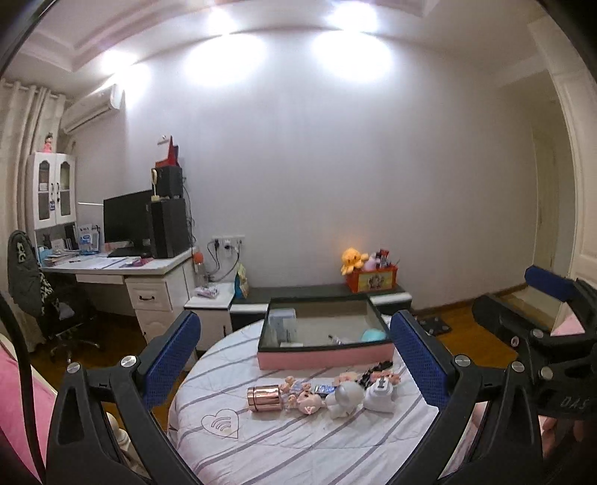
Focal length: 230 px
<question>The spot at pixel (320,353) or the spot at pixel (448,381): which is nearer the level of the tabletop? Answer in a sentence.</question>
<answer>It's the spot at pixel (320,353).</answer>
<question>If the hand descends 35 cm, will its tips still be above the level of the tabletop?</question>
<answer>no</answer>
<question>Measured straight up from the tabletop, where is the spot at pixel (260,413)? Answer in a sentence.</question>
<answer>It's 0.0 cm up.</answer>
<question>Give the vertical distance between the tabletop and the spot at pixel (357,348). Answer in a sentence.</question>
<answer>It's 3.9 cm up.</answer>
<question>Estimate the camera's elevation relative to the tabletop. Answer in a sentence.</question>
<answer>The camera is at 32.2 cm.</answer>
